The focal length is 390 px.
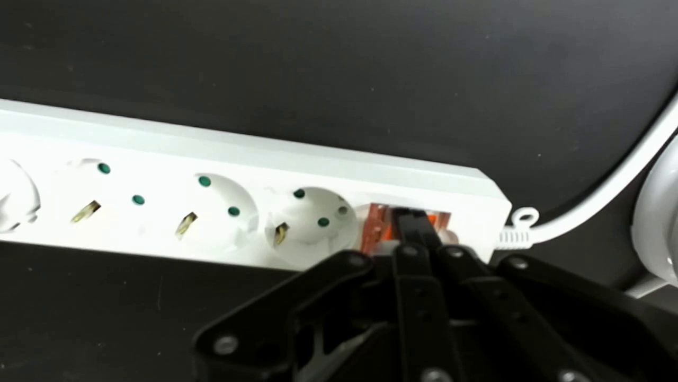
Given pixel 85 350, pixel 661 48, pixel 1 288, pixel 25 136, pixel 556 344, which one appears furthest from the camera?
pixel 85 350

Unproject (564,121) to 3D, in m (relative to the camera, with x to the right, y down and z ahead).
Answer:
(0.111, -0.036, 0.193)

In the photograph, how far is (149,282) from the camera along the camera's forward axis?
22.1 cm

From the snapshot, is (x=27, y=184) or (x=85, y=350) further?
(x=85, y=350)

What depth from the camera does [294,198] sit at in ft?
0.581

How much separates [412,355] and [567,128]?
0.168 metres

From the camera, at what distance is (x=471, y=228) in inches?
6.74

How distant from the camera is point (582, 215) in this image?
20.5 centimetres

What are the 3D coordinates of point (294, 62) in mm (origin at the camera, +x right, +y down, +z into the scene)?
(-21, -58, 173)

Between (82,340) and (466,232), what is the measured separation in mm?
235

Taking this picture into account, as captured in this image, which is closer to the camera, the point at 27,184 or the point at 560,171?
the point at 27,184

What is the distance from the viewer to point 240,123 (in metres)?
0.184

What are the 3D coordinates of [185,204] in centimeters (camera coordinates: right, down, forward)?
(-7.0, 0.5, 17.4)

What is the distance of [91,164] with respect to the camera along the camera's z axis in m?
0.163

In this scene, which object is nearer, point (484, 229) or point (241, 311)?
point (241, 311)

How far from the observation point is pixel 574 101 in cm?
18.9

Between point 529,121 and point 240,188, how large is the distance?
0.468 feet

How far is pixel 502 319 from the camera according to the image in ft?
0.292

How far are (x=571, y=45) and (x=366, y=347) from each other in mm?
167

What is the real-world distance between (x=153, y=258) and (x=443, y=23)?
0.190m

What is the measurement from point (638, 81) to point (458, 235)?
0.116 metres

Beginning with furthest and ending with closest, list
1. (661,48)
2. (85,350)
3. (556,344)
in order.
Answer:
(85,350)
(661,48)
(556,344)

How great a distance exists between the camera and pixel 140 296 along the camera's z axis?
0.739 feet
